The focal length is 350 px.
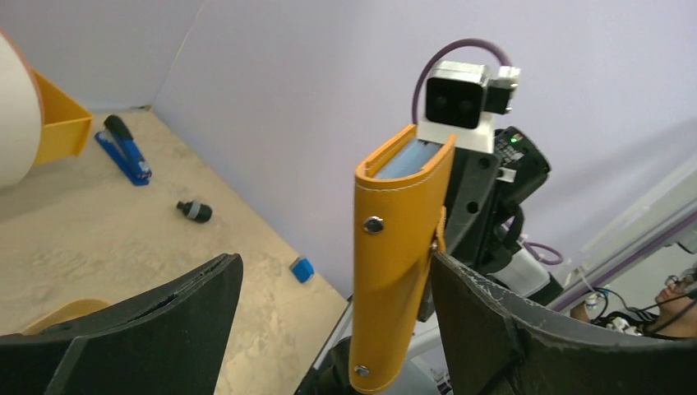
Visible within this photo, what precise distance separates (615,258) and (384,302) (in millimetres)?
727

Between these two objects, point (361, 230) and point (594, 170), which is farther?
point (594, 170)

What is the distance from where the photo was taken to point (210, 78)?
0.870 metres

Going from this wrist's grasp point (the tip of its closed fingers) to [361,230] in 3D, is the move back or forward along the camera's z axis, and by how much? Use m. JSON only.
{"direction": "back", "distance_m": 0.029}

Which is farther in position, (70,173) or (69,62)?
(69,62)

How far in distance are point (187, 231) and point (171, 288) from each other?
66.2 centimetres

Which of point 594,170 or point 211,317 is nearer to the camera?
point 211,317

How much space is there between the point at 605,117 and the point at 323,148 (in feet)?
1.935

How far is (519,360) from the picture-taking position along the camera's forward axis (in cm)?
7.1

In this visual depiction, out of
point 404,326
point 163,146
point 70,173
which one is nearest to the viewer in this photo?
point 404,326

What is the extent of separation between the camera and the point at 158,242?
0.634 meters

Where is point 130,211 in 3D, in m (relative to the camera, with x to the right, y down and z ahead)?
(-0.411, 0.019, 0.644)

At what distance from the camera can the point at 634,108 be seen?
0.683 meters

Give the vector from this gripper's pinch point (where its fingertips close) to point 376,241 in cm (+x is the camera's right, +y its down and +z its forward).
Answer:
(1.5, -1.1, -2.9)

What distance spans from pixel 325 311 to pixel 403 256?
714 mm

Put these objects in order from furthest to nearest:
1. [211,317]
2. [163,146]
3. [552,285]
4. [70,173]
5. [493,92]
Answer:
[163,146] → [70,173] → [552,285] → [493,92] → [211,317]

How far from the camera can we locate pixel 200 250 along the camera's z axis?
68.4cm

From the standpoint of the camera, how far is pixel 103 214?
1.973ft

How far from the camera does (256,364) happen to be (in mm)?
588

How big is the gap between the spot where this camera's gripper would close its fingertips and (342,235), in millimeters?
722

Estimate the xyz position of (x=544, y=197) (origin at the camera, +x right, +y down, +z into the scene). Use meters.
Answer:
(0.413, -0.007, 0.761)

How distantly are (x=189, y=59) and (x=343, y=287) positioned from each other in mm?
692

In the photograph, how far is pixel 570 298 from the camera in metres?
0.698

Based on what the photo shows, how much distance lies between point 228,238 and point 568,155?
73.9cm

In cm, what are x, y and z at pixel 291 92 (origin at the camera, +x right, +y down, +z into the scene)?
(-14.5, -25.1, 81.9)

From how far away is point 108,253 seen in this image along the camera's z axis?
557 mm

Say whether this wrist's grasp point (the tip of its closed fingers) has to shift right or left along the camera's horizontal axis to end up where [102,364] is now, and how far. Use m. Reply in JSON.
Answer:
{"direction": "left", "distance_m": 0.038}
